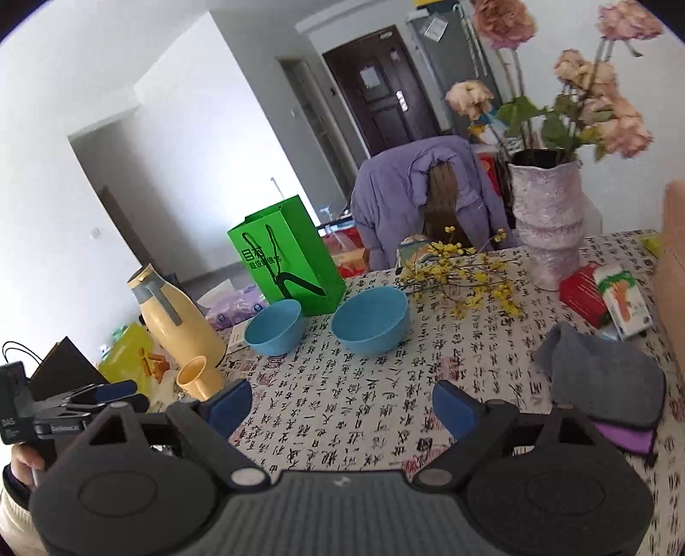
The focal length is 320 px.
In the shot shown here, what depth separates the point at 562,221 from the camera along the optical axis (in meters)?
0.395

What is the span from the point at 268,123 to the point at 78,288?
2196 millimetres

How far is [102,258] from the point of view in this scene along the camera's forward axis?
2240mm

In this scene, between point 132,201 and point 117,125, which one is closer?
point 117,125

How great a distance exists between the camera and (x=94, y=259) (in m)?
2.165

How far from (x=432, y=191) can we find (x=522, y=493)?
47.00 inches

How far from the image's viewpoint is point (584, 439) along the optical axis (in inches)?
2.51

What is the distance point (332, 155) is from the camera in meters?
3.539

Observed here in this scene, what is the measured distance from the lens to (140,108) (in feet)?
8.116

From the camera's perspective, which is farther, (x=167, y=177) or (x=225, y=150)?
(x=167, y=177)

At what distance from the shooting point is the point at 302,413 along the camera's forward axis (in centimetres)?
53.3

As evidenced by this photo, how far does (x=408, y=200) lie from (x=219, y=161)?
2435 millimetres

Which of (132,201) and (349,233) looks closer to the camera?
(349,233)

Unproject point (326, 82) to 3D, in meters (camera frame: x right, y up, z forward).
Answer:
(-0.237, 3.179, 3.646)

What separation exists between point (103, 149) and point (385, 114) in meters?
3.990

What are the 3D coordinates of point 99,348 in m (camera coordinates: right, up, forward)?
(-2.108, -0.338, 2.143)

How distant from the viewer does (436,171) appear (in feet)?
3.462

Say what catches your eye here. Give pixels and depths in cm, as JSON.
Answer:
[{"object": "white wall", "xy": [111, 178], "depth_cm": 316.5}]
